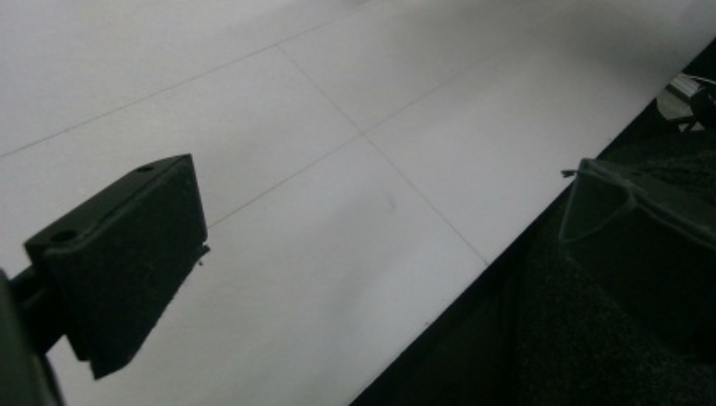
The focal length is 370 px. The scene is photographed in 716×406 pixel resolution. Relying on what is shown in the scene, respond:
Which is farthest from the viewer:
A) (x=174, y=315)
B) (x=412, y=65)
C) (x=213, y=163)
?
(x=412, y=65)

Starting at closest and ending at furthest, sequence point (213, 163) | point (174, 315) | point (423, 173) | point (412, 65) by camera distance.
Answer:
1. point (174, 315)
2. point (213, 163)
3. point (423, 173)
4. point (412, 65)

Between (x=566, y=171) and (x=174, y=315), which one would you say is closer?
(x=174, y=315)

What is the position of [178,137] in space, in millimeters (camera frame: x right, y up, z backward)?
(-102, 37, -206)

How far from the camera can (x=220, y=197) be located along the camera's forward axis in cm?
19.4

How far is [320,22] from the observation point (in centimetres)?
27.0

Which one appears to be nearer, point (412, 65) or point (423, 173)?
point (423, 173)

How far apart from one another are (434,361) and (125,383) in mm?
157

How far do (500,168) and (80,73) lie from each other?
0.861 feet

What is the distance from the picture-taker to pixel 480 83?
0.886 ft

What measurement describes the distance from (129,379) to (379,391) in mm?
119

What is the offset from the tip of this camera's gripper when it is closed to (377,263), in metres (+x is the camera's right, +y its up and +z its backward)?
(0.005, -0.036, -0.084)

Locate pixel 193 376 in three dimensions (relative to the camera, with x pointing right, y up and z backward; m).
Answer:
(-0.070, -0.073, -0.154)

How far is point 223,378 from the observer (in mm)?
156

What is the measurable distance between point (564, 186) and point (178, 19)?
0.283 meters

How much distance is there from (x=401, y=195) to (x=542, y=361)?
0.410 ft

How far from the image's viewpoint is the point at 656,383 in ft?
0.547

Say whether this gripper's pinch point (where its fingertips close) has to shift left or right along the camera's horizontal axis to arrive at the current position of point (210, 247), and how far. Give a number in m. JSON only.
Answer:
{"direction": "left", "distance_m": 0.078}

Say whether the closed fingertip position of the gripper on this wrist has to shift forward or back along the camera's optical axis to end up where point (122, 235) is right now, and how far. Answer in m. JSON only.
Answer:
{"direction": "back", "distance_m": 0.043}

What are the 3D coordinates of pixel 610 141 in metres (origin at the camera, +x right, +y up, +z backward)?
(0.184, 0.045, -0.265)

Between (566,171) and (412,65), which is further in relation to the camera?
(412,65)

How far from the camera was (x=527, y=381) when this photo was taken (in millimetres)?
211

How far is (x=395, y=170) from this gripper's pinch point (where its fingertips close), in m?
0.116

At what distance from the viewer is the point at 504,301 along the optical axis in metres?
0.239

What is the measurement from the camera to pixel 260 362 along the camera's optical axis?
0.161m

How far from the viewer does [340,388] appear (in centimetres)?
16.2

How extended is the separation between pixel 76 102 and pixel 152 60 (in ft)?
0.164
